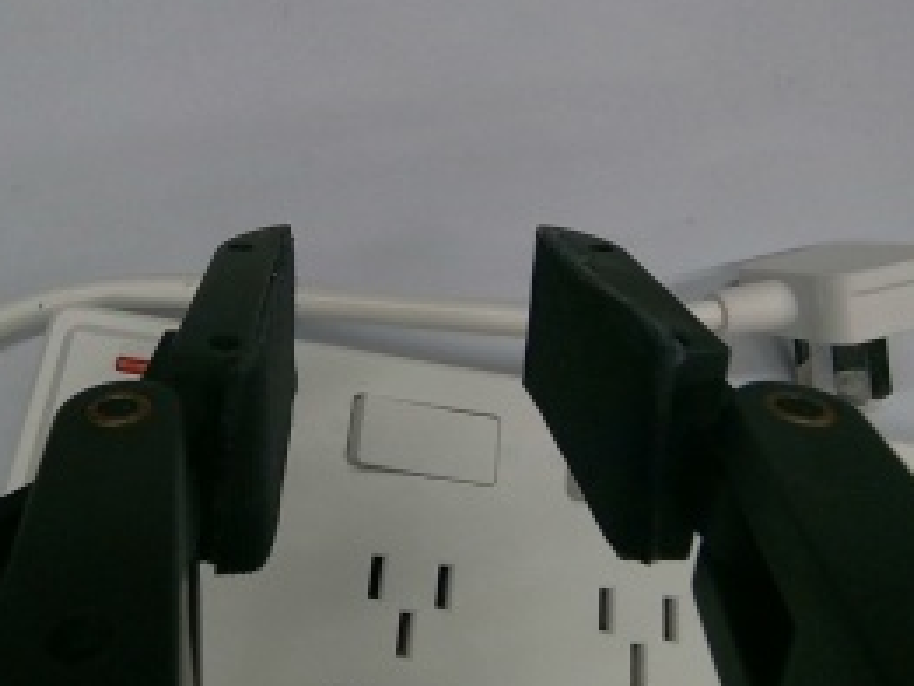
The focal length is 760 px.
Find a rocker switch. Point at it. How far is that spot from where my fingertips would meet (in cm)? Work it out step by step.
Where the fingertips would meet: at (428, 297), depth ≈ 11.2 cm
Rocker switch: at (425, 439), depth ≈ 14.9 cm
Forward = object depth − fingertip depth = 14.9 − 11.2 = 3.7 cm
Right of the fingertips ≈ 0.3 cm
Down from the fingertips ≈ 2.8 cm
Distance = √(forward² + right² + down²) = √(3.7² + 0.3² + 2.8²) = 4.6 cm
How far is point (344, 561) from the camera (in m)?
0.140
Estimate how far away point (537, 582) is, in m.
0.143
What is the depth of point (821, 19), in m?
0.233
